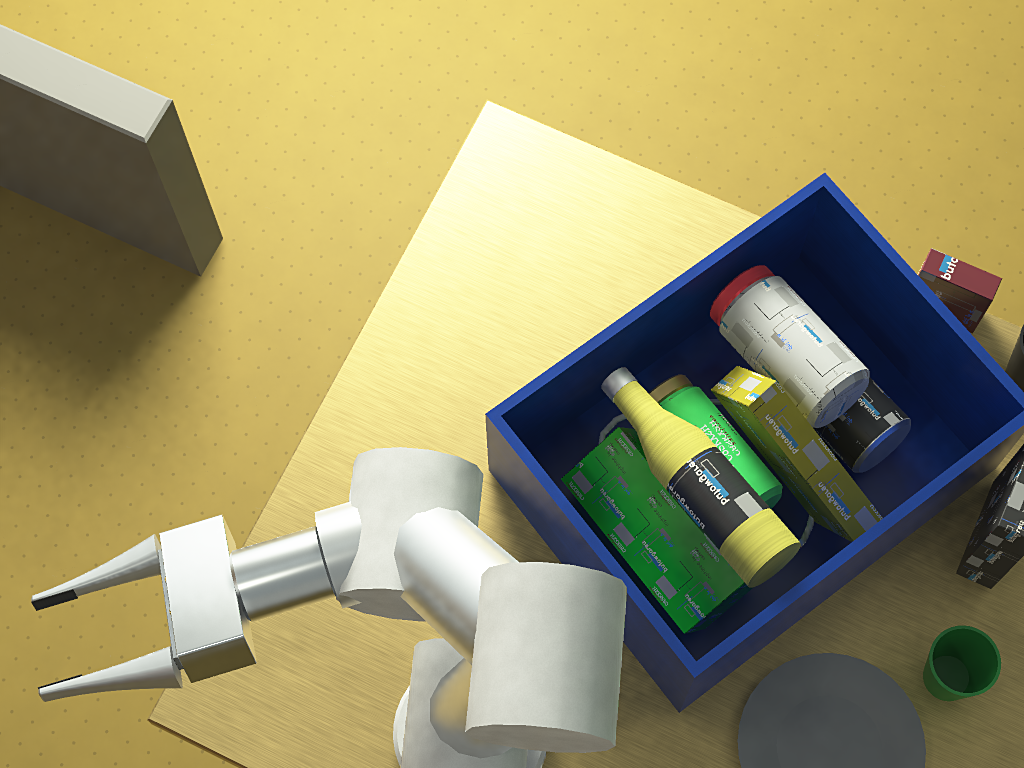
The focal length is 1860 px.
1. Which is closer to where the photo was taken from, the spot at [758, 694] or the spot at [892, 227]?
the spot at [758, 694]
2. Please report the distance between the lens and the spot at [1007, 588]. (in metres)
1.79 m
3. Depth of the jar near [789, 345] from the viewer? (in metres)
1.72 m
